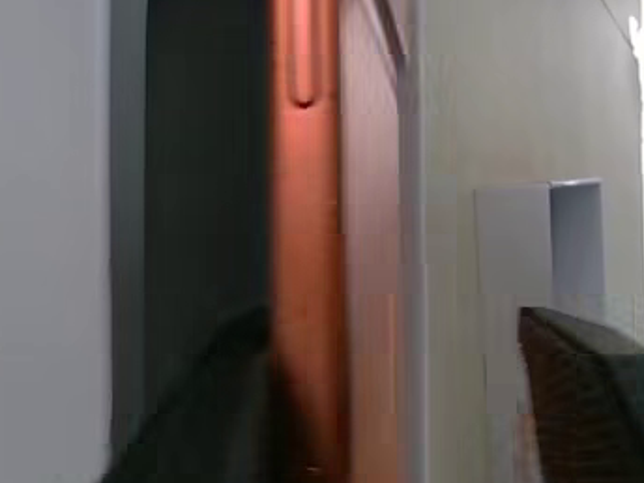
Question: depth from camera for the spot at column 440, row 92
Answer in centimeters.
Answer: ~22.9 cm.

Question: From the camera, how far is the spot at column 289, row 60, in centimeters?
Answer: ~8.5 cm.

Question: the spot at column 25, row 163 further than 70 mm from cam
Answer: Yes.

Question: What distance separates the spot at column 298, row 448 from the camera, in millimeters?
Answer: ~78 mm.

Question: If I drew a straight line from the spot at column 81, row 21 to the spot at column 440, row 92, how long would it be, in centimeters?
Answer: ~15.2 cm.

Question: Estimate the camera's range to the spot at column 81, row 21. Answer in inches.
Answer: ~3.7 in.

